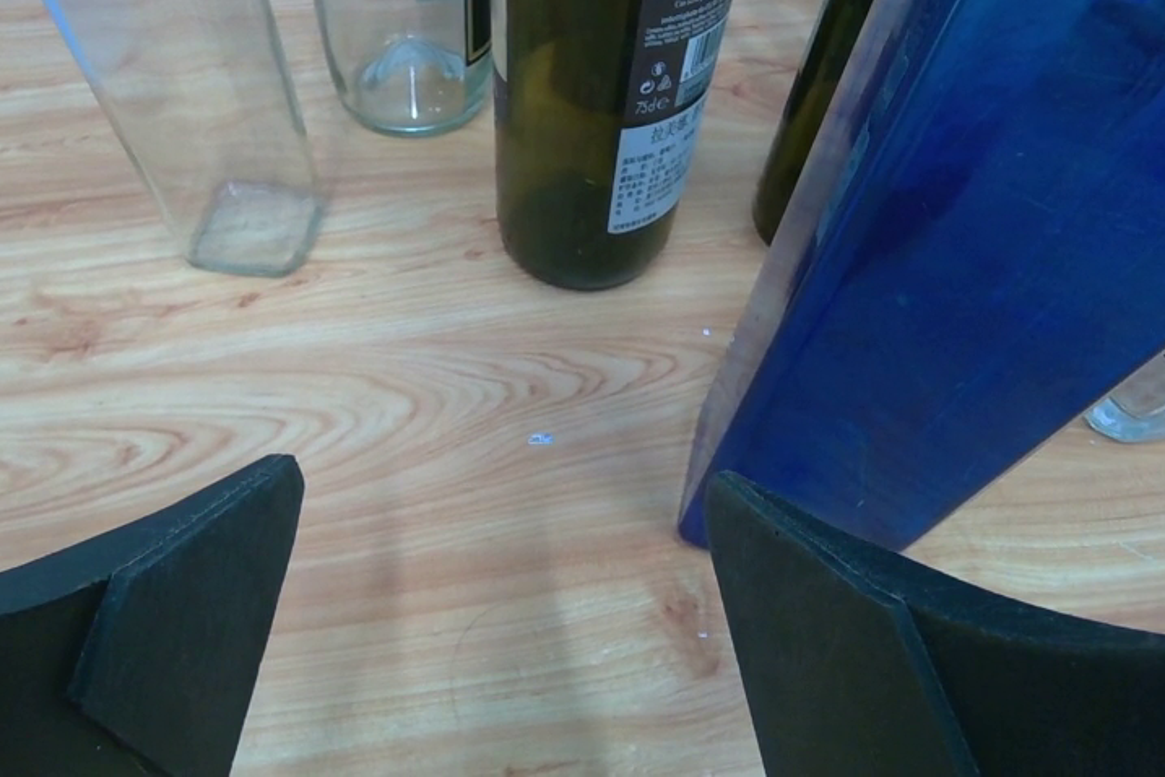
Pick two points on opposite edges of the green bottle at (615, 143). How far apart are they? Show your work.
Real size ≈ 7.0 cm
Edges: (496, 143), (696, 143)
Size in pixels = 696 − 496 = 200 px
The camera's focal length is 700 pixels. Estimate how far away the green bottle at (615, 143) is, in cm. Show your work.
Distance from the camera = focal length × real size / size in pixels = 700 × 7.0 / 200 = 24.5 cm
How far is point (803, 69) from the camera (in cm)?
25.8
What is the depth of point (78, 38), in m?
0.212
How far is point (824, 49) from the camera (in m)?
0.241
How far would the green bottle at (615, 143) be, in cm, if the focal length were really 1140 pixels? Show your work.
Distance from the camera = focal length × real size / size in pixels = 1140 × 7.0 / 200 = 39.9 cm
